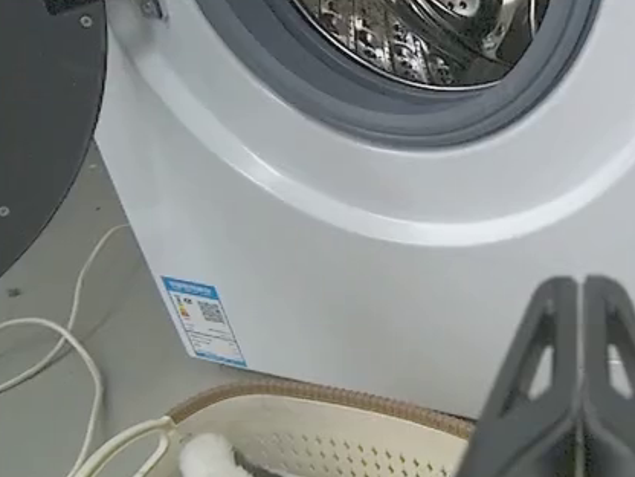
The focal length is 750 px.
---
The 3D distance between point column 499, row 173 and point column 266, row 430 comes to 288 mm.
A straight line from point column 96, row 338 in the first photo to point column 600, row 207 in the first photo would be 715 mm long.
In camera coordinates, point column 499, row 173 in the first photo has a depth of 560 mm.
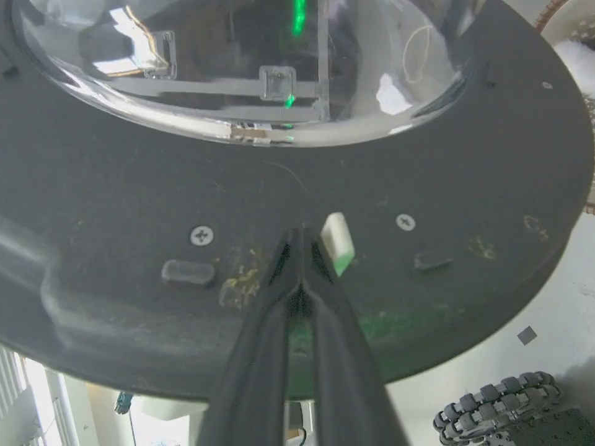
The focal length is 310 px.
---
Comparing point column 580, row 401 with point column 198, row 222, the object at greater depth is point column 580, row 401.
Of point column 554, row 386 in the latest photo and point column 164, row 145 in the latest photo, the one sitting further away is point column 554, row 386 in the latest photo.
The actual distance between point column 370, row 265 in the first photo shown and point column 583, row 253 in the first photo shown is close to 200 mm.
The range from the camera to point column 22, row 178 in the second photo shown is 128 mm.
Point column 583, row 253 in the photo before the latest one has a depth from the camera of 533 mm.
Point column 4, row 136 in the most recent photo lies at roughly 136 mm from the camera.
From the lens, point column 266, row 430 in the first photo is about 659 mm away.
